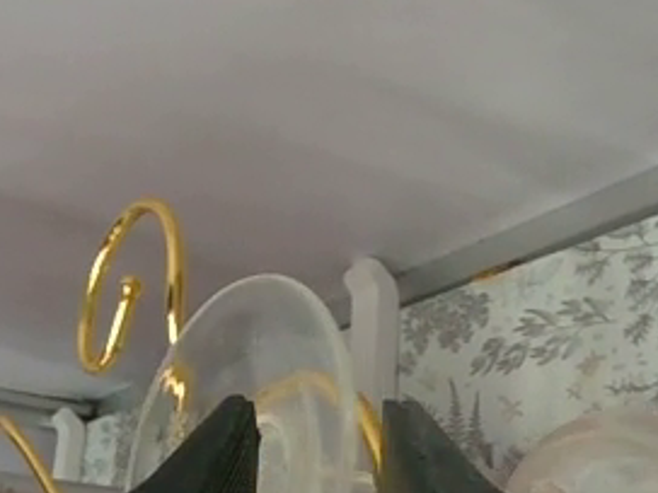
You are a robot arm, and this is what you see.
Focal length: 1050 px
The distance from the camera to the point at <139, 109> is 53.9 centimetres.
The distance from the camera to the point at <298, 27> is 47.0 centimetres.
The distance from the camera to the point at <330, 109> is 53.5 centimetres.
The distance from the camera to the point at <13, 223> is 67.0 centimetres.
The distance from the camera to the point at <526, 392> is 60.1 centimetres.
The distance from the camera to the point at <112, 438> is 102.9 centimetres.
Along the camera's viewing axis, the point at <397, 180> is 60.8 centimetres out.
The straight-line distance between the point at <298, 27> and the point at <13, 223> is 28.7 centimetres.
